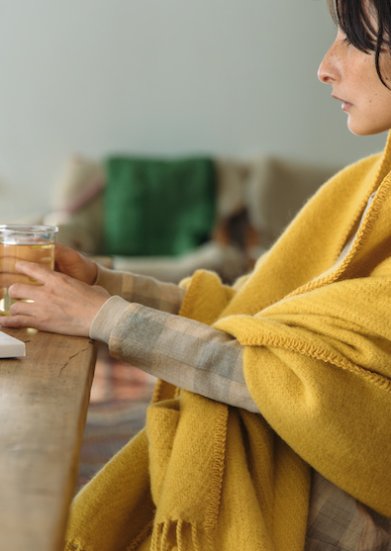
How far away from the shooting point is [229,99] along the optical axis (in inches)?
164

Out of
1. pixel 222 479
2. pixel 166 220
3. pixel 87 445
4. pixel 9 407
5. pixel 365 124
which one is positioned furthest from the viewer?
pixel 166 220

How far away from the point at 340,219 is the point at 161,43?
3.15 meters

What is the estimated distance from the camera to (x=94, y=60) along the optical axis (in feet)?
13.6

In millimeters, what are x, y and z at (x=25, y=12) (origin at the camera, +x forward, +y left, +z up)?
(4112, 745, 1153)

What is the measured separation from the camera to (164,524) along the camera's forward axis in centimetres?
80

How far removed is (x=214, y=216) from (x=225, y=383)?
300cm

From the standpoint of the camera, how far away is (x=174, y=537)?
0.82m

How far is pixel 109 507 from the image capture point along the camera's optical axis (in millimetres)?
867

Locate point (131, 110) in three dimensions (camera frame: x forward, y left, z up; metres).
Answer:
(4.16, 0.29, 0.74)

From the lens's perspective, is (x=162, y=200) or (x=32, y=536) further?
(x=162, y=200)

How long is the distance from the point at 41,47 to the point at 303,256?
3255mm

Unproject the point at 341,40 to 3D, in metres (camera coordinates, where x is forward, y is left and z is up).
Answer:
(1.03, -0.16, 0.26)

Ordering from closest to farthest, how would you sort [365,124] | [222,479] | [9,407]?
[9,407]
[222,479]
[365,124]

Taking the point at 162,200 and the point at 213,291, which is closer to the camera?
the point at 213,291

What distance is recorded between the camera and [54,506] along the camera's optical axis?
0.49m

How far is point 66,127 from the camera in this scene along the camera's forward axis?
4173 mm

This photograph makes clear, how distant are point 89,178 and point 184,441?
10.3 ft

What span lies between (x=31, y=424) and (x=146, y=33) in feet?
12.1

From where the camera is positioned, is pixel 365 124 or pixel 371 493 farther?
pixel 365 124

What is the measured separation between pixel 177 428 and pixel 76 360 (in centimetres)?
12

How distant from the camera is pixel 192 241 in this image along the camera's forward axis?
3755mm

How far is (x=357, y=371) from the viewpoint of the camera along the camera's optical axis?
819 millimetres
